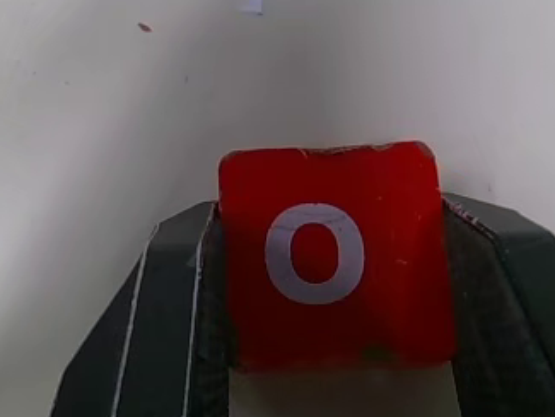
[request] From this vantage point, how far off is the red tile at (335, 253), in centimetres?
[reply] 9.4 centimetres
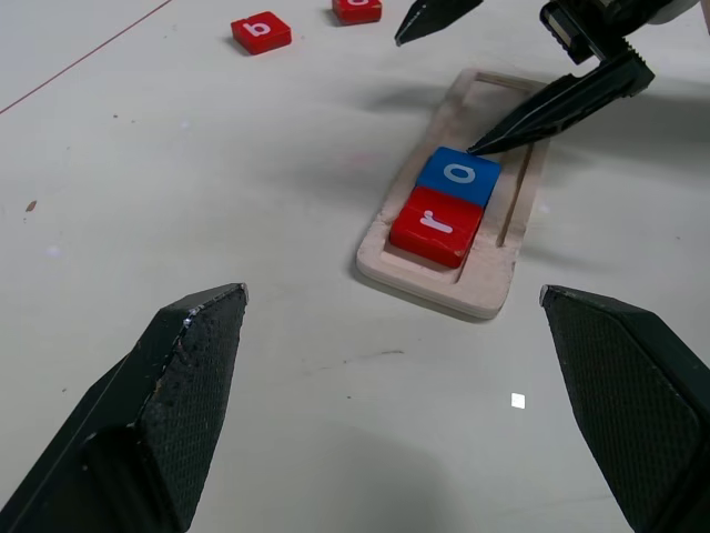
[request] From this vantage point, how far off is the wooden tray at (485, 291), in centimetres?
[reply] 16.6 centimetres
